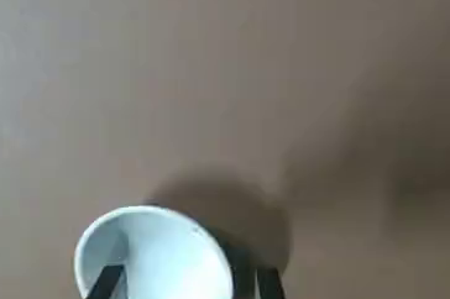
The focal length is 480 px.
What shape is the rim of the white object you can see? Round, like a circle
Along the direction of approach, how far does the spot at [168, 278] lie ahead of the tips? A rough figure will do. 0.05 meters
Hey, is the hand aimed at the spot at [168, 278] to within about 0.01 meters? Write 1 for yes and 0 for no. 0
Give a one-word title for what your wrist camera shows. Tabletop
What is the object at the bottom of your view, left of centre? A white cup or bowl
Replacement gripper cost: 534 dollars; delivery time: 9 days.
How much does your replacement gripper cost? The replacement gripper costs 534 dollars.
